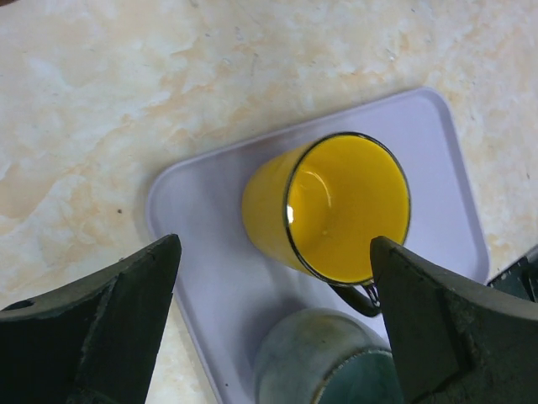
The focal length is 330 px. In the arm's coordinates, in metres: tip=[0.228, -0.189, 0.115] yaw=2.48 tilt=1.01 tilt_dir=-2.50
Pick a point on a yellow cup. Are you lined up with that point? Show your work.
Yellow cup: at (333, 194)
Where the gripper would land, going straight down: (223, 240)
Error right in the image ≈ 0.084 m
Error up in the image ≈ 0.036 m
Image right, in the arm's axes = (cos(yaw), sin(yaw)) = (cos(2.48), sin(2.48)) = (-0.789, 0.614)
Image up, in the arm's axes = (-sin(yaw), cos(yaw)) = (-0.614, -0.789)
Move = error right * image right + error up * image up = 0.084 * (-0.789, 0.614) + 0.036 * (-0.614, -0.789) = (-0.088, 0.023) m
Target = tip + move = (0.228, -0.189) + (-0.088, 0.023) = (0.140, -0.166) m
Distance to move = sqrt((-0.088)^2 + 0.023^2) = 0.091 m
Lined up (within 0.02 m)? 0.091 >= 0.02, so no
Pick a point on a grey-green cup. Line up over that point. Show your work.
Grey-green cup: at (320, 357)
Where the gripper would land, going straight down: (223, 240)
Error right in the image ≈ 0.040 m
Error up in the image ≈ -0.065 m
Image right, in the arm's axes = (cos(yaw), sin(yaw)) = (cos(2.48), sin(2.48)) = (-0.789, 0.614)
Image up, in the arm's axes = (-sin(yaw), cos(yaw)) = (-0.614, -0.789)
Move = error right * image right + error up * image up = 0.040 * (-0.789, 0.614) + (-0.065) * (-0.614, -0.789) = (0.008, 0.076) m
Target = tip + move = (0.228, -0.189) + (0.008, 0.076) = (0.236, -0.113) m
Distance to move = sqrt(0.008^2 + 0.076^2) = 0.076 m
Lined up to begin with (within 0.02 m)? 0.076 >= 0.02, so no
